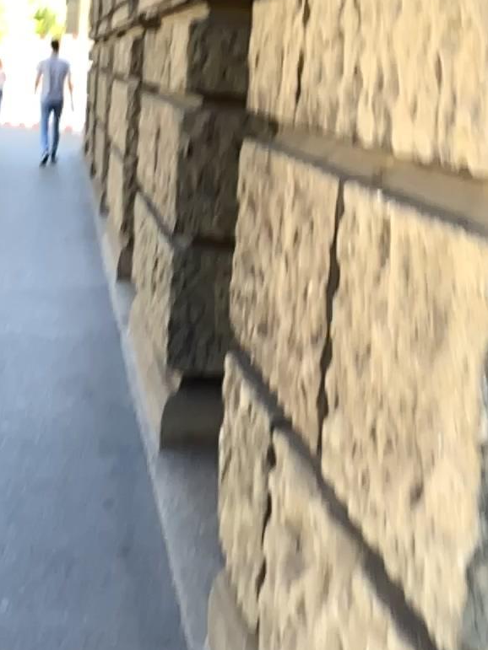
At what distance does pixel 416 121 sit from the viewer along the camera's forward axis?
5.36ft

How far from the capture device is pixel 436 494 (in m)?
1.53

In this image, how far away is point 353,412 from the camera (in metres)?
1.91

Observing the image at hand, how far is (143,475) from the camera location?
4.73 m

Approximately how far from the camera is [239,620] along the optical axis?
285cm

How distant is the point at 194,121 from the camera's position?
497 cm

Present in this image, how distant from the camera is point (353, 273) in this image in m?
1.94

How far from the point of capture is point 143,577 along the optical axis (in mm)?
3801

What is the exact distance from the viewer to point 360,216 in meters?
1.92
